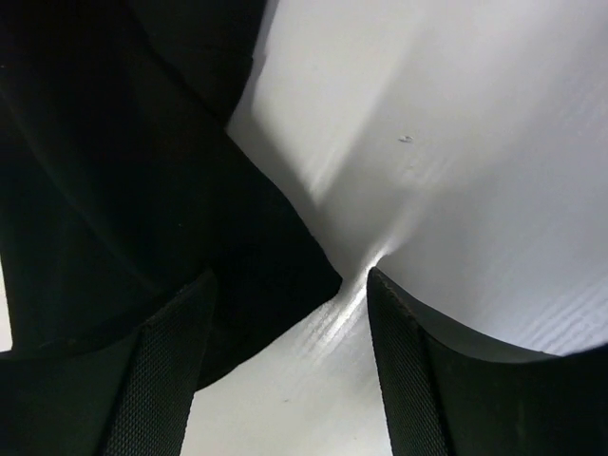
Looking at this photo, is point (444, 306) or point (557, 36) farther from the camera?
point (444, 306)

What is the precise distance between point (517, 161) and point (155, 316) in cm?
12.2

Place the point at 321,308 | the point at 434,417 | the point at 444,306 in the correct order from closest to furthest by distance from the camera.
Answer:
the point at 434,417 → the point at 444,306 → the point at 321,308

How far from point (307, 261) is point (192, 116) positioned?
7.6cm

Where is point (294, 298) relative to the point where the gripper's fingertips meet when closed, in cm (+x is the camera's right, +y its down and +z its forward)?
(0.2, 1.2, 1.0)

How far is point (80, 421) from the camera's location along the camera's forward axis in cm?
6.3

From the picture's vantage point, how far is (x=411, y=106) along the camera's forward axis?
0.447 feet

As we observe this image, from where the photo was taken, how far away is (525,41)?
0.118 meters

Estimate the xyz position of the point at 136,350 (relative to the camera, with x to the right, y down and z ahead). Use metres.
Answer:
(-0.037, 0.026, 0.081)

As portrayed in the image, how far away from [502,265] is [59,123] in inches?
7.10

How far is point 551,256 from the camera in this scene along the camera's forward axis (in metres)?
0.125

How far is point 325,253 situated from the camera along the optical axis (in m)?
0.160

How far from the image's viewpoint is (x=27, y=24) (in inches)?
5.58

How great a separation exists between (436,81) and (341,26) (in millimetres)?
43

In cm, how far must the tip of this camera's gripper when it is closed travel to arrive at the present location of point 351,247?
2.8

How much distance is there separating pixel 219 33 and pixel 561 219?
5.60 inches

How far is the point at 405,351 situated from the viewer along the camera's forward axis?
0.093 m

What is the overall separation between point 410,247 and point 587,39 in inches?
3.33

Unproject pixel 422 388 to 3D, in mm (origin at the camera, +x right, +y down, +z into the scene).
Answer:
(25, 34, 80)

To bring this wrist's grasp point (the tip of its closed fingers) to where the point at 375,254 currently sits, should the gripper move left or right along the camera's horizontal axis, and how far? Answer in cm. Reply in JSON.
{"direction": "right", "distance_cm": 3.5}

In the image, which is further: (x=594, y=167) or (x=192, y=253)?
(x=192, y=253)

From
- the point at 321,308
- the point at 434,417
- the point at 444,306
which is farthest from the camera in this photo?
the point at 321,308

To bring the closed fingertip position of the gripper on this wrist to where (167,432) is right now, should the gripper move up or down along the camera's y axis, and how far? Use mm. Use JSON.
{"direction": "down", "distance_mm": 38}

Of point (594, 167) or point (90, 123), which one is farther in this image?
point (90, 123)

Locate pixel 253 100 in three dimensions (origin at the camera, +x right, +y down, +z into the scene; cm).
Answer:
(-2.2, -5.8, 16.3)

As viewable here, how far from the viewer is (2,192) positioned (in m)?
0.185

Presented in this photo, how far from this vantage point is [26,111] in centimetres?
15.0
